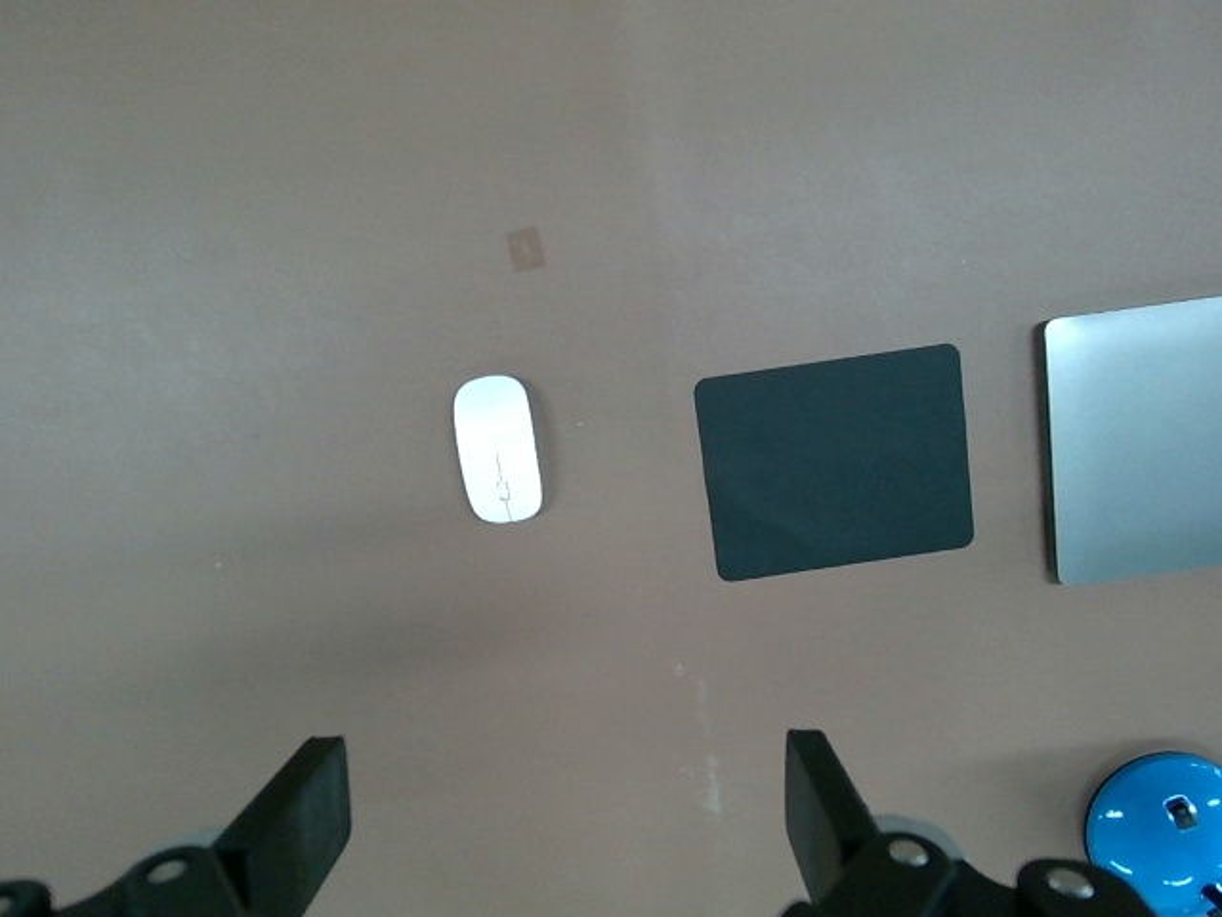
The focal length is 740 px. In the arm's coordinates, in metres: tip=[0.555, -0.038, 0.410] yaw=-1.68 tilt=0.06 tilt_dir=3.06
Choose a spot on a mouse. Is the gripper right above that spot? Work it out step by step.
Mouse: pixel (493, 428)
Going straight down, the gripper lands at: (603, 465)
Gap right in the image ~ -0.082 m
Gap up in the image ~ 0.031 m
Image right, in the arm's axes = (cos(yaw), sin(yaw)) = (cos(-1.68), sin(-1.68)) = (-0.109, -0.994)
Image up, in the arm's axes = (-sin(yaw), cos(yaw)) = (0.994, -0.109)
Move = gap right * image right + gap up * image up = -0.082 * (-0.109, -0.994) + 0.031 * (0.994, -0.109) = (0.040, 0.078) m
Target = tip + move = (0.555, -0.038) + (0.040, 0.078) = (0.595, 0.040) m
Distance to move = sqrt(0.040**2 + 0.078**2) = 0.088 m
Lined up (within 0.02 m)? 0.088 >= 0.02, so no
